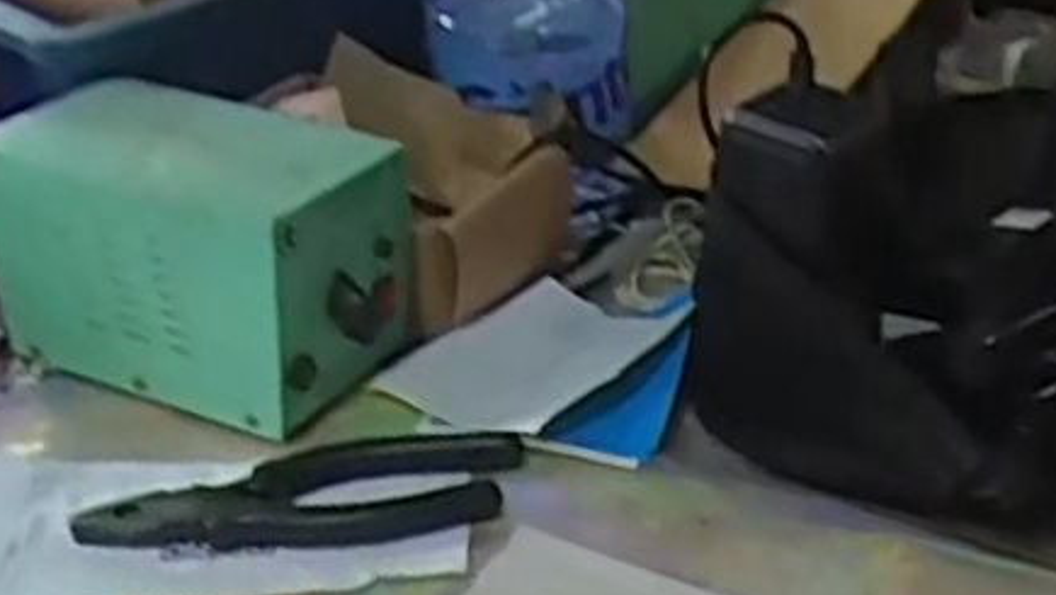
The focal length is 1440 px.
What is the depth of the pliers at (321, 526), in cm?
56.1
